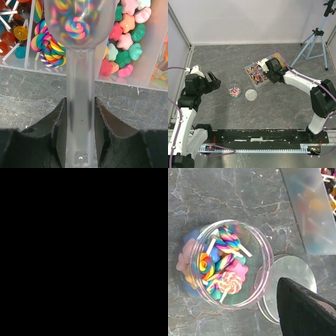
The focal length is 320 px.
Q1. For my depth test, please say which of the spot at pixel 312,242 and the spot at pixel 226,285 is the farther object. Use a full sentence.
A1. Between the spot at pixel 312,242 and the spot at pixel 226,285, the greater distance from the camera belongs to the spot at pixel 312,242.

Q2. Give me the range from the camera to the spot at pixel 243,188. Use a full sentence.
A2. The spot at pixel 243,188 lies at roughly 37.8 centimetres from the camera.

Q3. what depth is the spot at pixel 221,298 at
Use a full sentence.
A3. Looking through the camera, the spot at pixel 221,298 is about 31.2 centimetres away.

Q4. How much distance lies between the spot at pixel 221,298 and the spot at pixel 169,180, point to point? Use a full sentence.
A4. The spot at pixel 221,298 and the spot at pixel 169,180 are 13.3 centimetres apart.

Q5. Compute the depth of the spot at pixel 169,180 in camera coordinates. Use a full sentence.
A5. The spot at pixel 169,180 has a depth from the camera of 32.4 centimetres.

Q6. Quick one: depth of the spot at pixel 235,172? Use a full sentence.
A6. The spot at pixel 235,172 lies at roughly 37.2 centimetres from the camera.

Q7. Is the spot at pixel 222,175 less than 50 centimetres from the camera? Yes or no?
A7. Yes.

